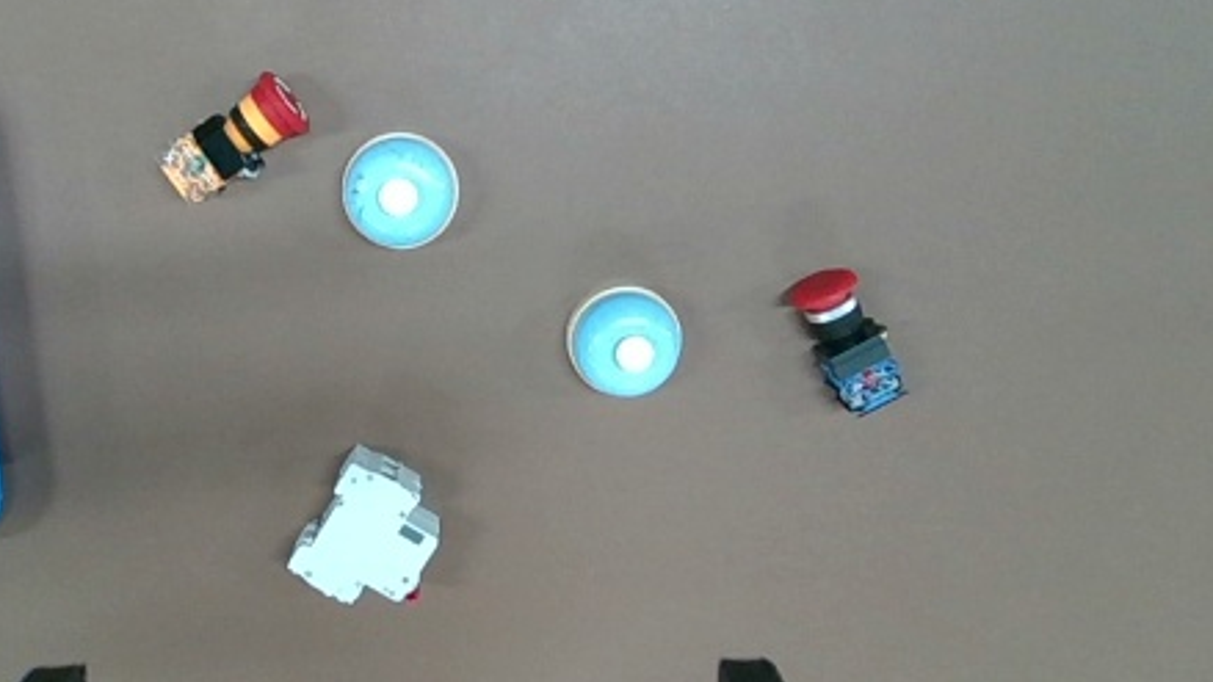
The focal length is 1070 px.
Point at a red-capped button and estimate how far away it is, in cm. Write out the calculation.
Position in the image: (827, 288)
Opposite edges: (792, 302), (858, 280)
Apparent span = √((858 − 792)² + (302 − 280)²) = 70 px
Actual span ≈ 3.7 cm
Distance from the camera = focal length × actual span / apparent span = 1070 × 3.7 / 70 = 56.6 cm
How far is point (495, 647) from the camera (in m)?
0.649
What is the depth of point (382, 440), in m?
0.625
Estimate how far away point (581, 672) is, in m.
0.653
